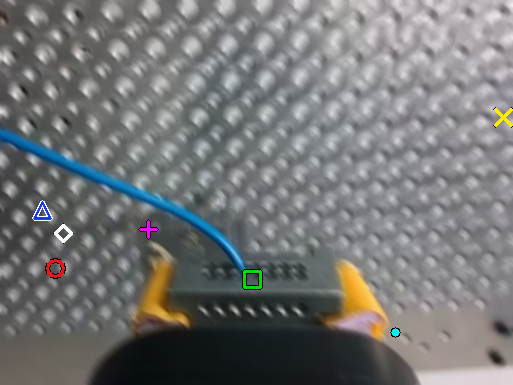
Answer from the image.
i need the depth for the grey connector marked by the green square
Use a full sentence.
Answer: The camera sees the grey connector marked by the green square at a depth of 10.3 cm.
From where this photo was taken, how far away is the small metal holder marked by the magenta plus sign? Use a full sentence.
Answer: From the viewpoint of this photo, the small metal holder marked by the magenta plus sign is 30.0 cm away.
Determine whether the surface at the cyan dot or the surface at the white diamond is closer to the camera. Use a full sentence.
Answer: Of the surface at the cyan dot and the surface at the white diamond, the shallower in depth is the surface at the white diamond.
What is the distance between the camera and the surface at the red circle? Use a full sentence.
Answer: The camera depth at the surface at the red circle is 30.8 cm.
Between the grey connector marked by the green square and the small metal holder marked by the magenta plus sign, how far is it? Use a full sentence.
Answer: Measured point to point, the small metal holder marked by the magenta plus sign and the grey connector marked by the green square are 20.8 cm apart.
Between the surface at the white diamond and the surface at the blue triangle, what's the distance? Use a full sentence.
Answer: Taking depth into account, the surface at the white diamond and the surface at the blue triangle are 1.9 cm apart.
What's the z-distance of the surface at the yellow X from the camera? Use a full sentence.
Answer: The distance from the camera to the surface at the yellow X is 28.5 cm.
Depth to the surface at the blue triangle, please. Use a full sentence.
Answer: The surface at the blue triangle has a depth from the camera of 29.2 cm.
